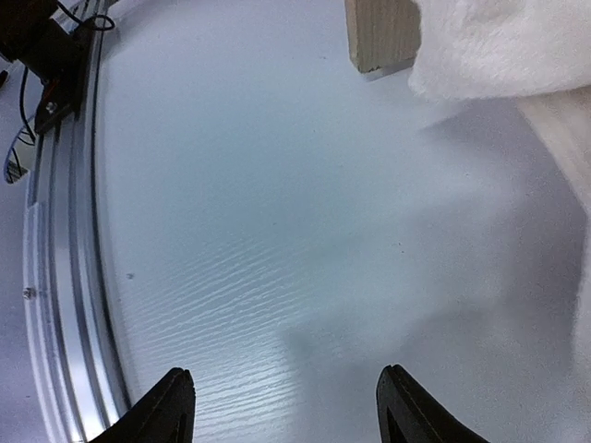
Query: Straight-line distance, the surface at (434, 225) to the surface at (309, 236)? Roughly is fine. Answer in a sentence.
Result: The actual distance between the surface at (434, 225) and the surface at (309, 236) is close to 71 millimetres.
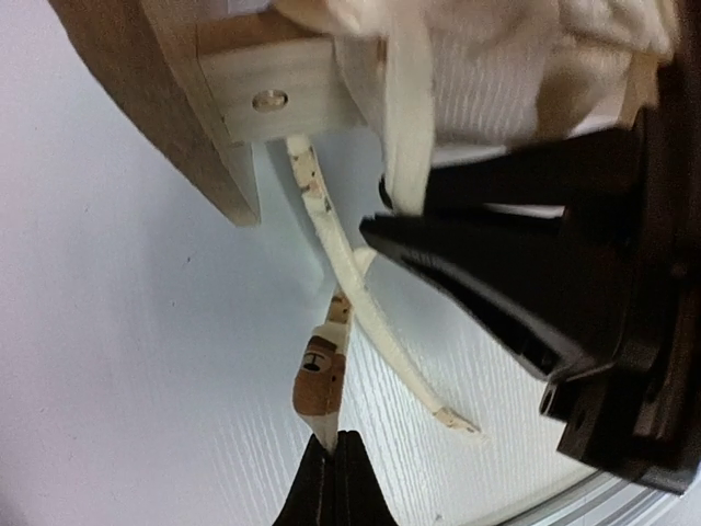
Query: Straight-line distance, the surface at (187, 183) to the surface at (276, 93)? Roughly is fine. Answer in a sentence.
Result: The actual distance between the surface at (187, 183) and the surface at (276, 93) is close to 122 millimetres.
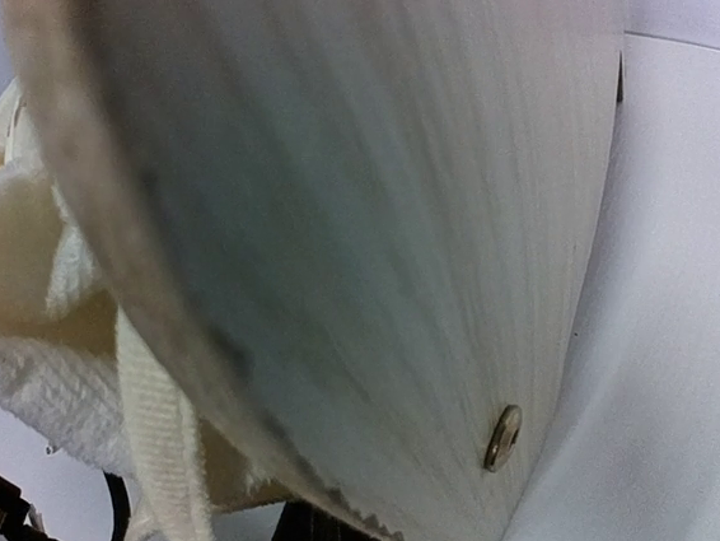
Query: Straight-line distance, the surface at (70, 517) to the surface at (678, 469)? Roughly is fine. Answer in a sentence.
Result: The actual distance between the surface at (70, 517) and the surface at (678, 469) is close to 299 millimetres.
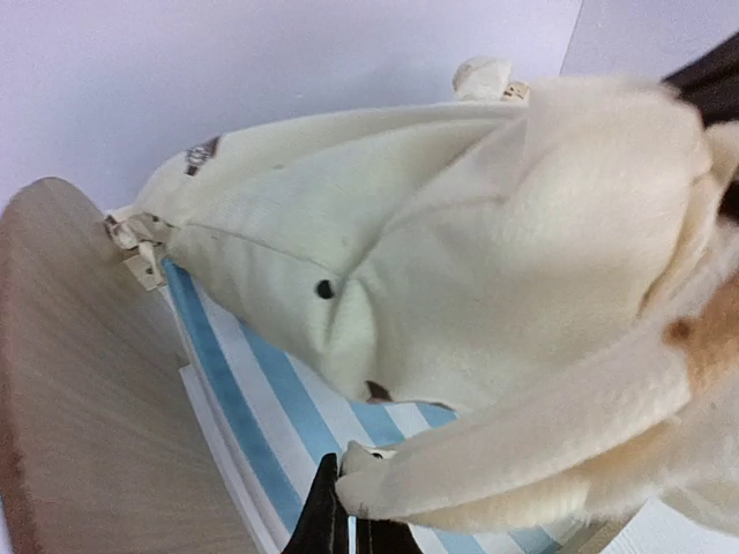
Query: Straight-line distance, the surface at (95, 236) to the surface at (430, 24)? Roughly is fine. Answer in a sentence.
Result: The actual distance between the surface at (95, 236) and the surface at (430, 24) is close to 469 millimetres.
